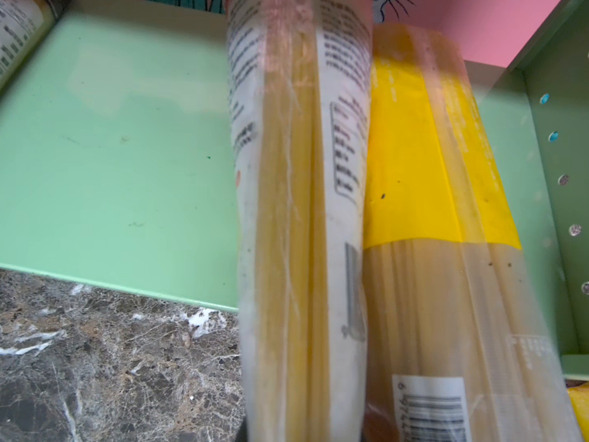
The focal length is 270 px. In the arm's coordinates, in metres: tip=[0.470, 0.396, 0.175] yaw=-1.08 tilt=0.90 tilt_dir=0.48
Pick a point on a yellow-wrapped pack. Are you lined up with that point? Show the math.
Yellow-wrapped pack: at (468, 411)
Spot straight below the gripper: (292, 392)
Gap right in the image ~ 0.055 m
Gap up in the image ~ -0.003 m
Image right, in the arm's axes = (cos(yaw), sin(yaw)) = (cos(-1.08), sin(-1.08)) = (0.471, -0.882)
Image up, in the arm's axes = (-sin(yaw), cos(yaw)) = (0.882, 0.471)
Move = gap right * image right + gap up * image up = 0.055 * (0.471, -0.882) + (-0.003) * (0.882, 0.471) = (0.023, -0.050) m
Target = tip + move = (0.470, 0.396) + (0.023, -0.050) = (0.493, 0.346) m
Length of the move = sqrt(0.023**2 + (-0.050)**2) = 0.055 m
Lined up (within 0.02 m)? 0.055 >= 0.02, so no
